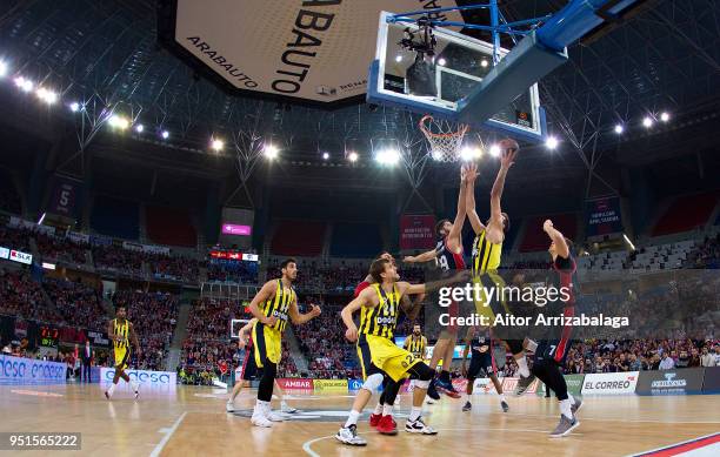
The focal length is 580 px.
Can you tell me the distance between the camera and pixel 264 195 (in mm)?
47062

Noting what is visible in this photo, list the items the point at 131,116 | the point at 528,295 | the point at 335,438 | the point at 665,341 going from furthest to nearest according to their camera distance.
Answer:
the point at 131,116 > the point at 665,341 > the point at 528,295 > the point at 335,438

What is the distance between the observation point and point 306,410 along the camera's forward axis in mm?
12023

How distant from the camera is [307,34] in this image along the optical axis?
782 inches

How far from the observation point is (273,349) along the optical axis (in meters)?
8.41

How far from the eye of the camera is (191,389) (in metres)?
26.5

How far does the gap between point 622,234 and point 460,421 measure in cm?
3564

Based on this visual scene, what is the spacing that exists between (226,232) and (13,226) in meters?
14.5

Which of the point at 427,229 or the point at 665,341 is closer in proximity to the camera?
the point at 665,341

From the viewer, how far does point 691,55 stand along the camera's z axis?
31.0m

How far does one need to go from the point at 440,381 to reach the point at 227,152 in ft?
119

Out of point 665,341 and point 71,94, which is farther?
point 71,94

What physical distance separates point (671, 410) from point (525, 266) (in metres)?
33.7

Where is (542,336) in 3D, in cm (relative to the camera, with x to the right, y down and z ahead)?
(251, 148, 789)

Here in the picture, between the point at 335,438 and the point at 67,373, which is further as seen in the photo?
the point at 67,373

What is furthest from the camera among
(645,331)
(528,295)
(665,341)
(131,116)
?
(131,116)

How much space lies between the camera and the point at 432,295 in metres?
37.6

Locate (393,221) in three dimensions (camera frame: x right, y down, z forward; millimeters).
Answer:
(2754, -580, 47344)

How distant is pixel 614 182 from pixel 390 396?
3881 cm

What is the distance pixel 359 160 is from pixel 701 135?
2338 centimetres

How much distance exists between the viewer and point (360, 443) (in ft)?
18.9

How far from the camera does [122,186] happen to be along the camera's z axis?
46.2 meters

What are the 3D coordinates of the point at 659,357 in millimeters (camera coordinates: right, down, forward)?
(11884, 5136, 22875)
